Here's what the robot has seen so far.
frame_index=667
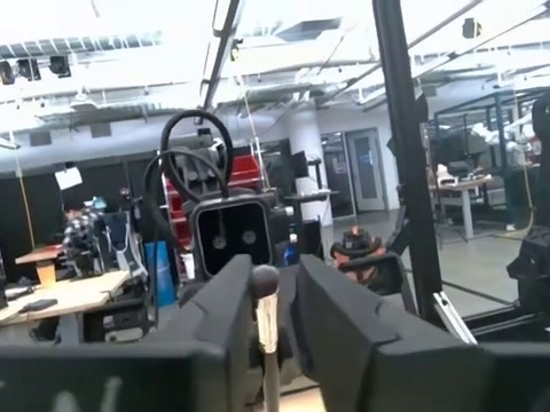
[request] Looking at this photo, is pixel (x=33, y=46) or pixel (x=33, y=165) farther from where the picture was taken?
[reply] pixel (x=33, y=165)
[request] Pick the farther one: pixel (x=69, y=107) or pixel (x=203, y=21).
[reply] pixel (x=69, y=107)
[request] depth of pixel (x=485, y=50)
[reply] 4.71 metres
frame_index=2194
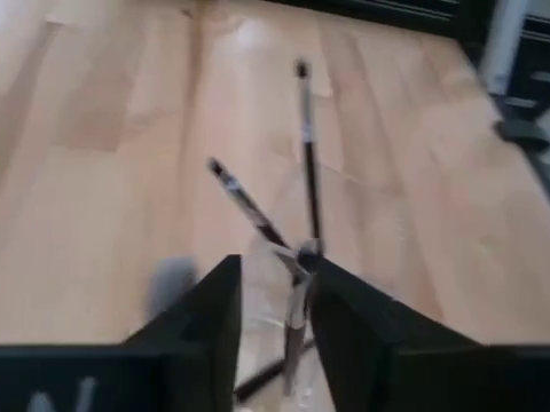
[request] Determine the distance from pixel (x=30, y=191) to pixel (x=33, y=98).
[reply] 0.09 metres
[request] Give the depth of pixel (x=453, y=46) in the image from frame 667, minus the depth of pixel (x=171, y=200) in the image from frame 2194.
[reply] 4.28 metres
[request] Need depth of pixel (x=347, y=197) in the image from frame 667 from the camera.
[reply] 4.81 metres
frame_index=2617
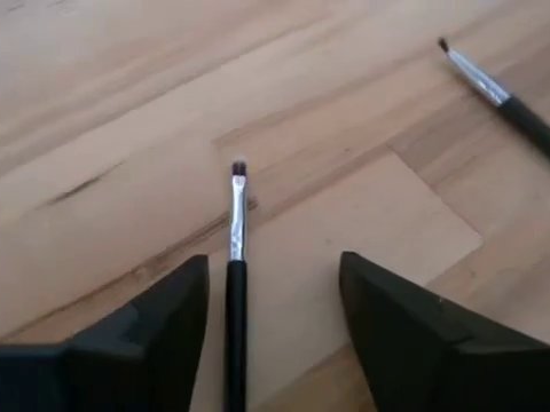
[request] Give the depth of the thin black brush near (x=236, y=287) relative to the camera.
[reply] 0.10 metres
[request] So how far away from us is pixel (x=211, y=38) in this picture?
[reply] 0.15 metres
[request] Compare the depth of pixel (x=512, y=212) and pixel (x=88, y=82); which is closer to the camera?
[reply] pixel (x=512, y=212)
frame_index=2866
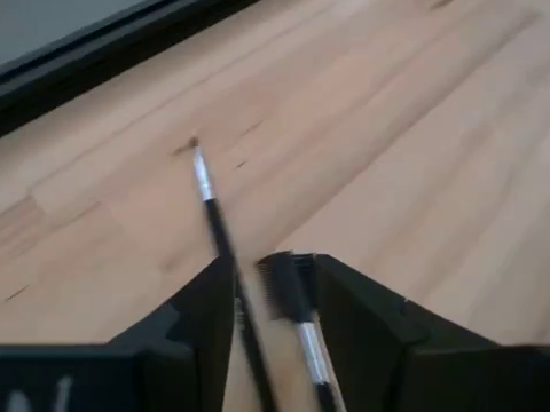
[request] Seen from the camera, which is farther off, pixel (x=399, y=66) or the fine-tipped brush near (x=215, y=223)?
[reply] pixel (x=399, y=66)
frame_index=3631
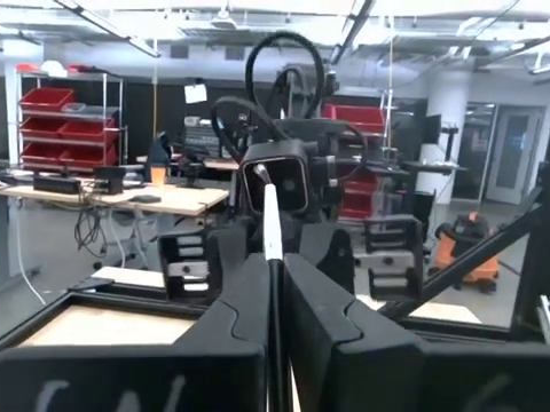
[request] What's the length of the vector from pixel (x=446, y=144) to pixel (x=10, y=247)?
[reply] 3.94 metres
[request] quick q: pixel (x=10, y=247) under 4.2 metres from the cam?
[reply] yes
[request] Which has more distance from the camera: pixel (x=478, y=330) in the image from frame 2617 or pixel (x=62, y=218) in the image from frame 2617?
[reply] pixel (x=62, y=218) in the image from frame 2617
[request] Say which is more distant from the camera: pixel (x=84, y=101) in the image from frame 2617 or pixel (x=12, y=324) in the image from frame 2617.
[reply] pixel (x=84, y=101) in the image from frame 2617
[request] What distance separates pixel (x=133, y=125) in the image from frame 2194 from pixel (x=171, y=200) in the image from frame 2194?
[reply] 0.08 metres
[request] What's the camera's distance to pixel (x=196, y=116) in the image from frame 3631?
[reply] 4.59 metres
